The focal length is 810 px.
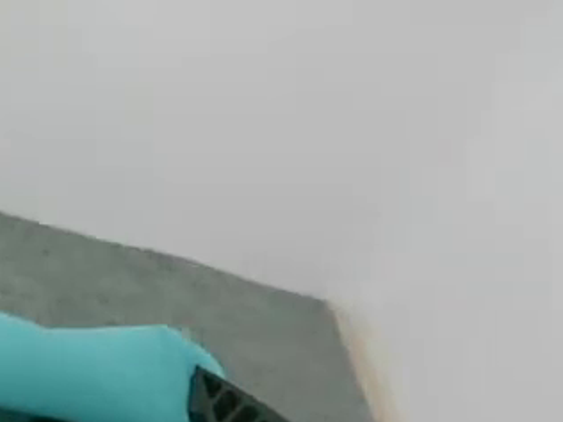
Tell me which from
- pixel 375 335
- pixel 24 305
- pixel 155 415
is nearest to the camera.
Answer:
pixel 155 415

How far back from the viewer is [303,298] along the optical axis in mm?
775

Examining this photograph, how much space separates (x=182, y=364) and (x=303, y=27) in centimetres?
48.7

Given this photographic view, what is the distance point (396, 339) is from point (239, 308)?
150mm

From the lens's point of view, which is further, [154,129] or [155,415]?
[154,129]

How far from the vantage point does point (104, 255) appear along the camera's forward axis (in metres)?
0.662

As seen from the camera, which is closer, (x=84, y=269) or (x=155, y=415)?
(x=155, y=415)

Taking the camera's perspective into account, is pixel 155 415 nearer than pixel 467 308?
Yes

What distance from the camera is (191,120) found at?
0.618 m

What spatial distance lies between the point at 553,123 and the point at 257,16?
250 mm

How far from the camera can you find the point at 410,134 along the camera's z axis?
2.239ft

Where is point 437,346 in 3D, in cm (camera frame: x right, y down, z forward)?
(13.6, 11.9, 72.0)

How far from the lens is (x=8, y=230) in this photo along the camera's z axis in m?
0.618

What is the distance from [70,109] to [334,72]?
7.87 inches

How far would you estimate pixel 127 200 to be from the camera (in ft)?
2.122

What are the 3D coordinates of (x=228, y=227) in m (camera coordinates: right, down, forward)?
(-0.045, 0.014, 0.694)

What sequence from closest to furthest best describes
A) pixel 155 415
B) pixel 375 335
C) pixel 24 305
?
pixel 155 415 → pixel 24 305 → pixel 375 335

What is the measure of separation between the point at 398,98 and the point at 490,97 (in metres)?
0.078

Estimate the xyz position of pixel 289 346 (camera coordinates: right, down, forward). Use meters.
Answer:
(0.007, 0.119, 0.709)

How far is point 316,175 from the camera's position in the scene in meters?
0.684

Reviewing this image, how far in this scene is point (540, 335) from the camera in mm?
658

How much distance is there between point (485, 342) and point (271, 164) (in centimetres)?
23.2

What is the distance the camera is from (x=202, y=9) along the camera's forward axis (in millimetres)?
562
